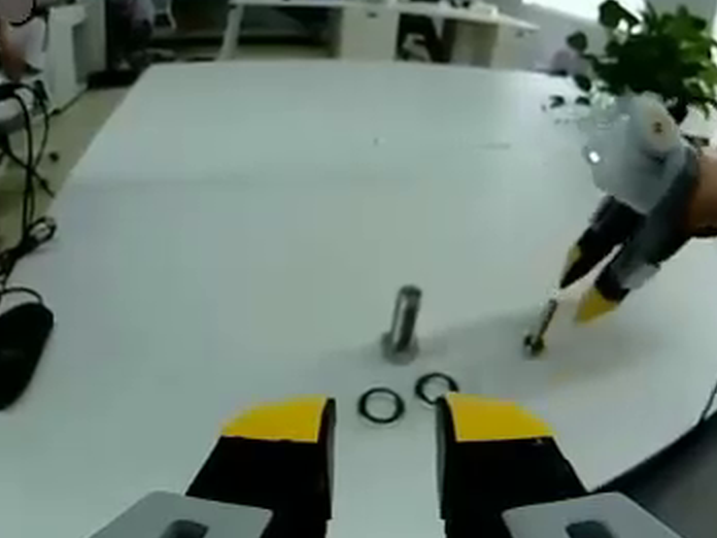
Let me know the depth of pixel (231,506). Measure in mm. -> Around 69 mm
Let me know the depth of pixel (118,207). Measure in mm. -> Around 497 mm
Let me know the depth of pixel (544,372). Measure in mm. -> Around 354 mm
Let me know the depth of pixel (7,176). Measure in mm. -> Around 1967 mm
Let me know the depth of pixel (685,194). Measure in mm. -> Around 258 mm
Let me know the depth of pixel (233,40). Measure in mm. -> Around 2960 mm
